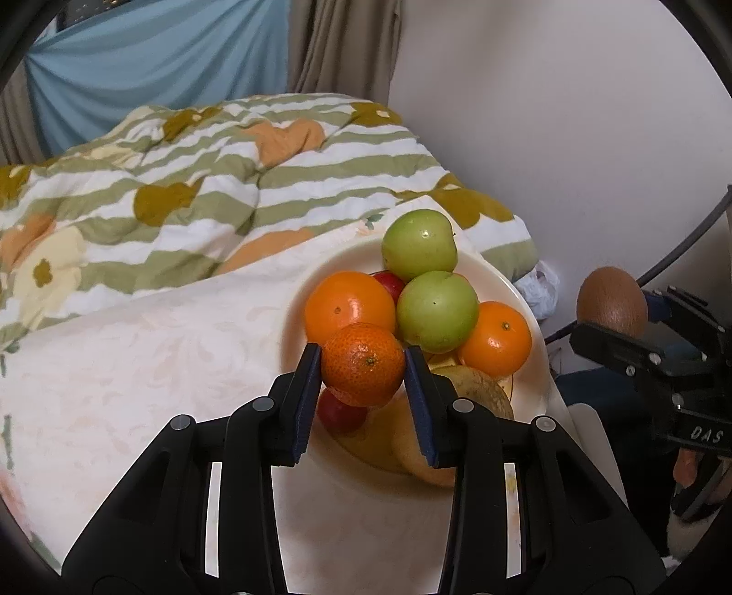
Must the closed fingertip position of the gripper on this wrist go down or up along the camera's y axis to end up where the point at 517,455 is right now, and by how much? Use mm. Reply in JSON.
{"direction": "down", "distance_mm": 17}

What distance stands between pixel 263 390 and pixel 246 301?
2.84 inches

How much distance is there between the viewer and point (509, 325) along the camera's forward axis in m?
0.170

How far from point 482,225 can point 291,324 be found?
385mm

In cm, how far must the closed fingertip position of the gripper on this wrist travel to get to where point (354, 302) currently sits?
3.6

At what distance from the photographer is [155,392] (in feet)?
0.493

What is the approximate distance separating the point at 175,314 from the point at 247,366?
7.8cm

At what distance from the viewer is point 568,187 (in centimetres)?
51.8

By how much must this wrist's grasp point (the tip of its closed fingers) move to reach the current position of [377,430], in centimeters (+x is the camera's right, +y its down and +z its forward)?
(0.9, 6.2, 3.2)

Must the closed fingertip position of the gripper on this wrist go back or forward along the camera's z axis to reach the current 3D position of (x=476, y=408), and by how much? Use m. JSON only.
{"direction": "back", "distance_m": 0.057}

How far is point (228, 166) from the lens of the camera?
1.658 feet

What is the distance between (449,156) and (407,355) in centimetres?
93.2

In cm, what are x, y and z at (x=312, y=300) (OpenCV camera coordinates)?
(-3.1, 1.2, 16.7)

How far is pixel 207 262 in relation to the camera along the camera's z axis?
1.304 ft

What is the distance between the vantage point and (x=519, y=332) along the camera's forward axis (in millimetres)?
169

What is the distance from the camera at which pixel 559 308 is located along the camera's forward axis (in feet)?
2.052

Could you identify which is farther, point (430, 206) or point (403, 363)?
point (430, 206)

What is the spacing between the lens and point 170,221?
16.21 inches

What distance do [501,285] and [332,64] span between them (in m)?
1.208

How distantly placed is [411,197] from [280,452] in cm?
55.1

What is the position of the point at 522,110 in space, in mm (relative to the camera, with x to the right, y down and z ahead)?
(414, -445, 552)

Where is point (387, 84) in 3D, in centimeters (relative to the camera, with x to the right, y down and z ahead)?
(10.2, -85.8, 101.7)

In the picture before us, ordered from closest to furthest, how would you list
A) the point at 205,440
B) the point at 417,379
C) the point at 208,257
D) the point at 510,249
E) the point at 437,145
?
1. the point at 205,440
2. the point at 417,379
3. the point at 208,257
4. the point at 510,249
5. the point at 437,145

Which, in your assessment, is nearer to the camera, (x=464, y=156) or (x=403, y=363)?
(x=403, y=363)

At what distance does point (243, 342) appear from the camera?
188mm

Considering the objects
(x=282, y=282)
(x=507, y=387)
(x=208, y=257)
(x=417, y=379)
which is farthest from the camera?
(x=208, y=257)

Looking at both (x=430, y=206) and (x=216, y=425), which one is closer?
(x=216, y=425)
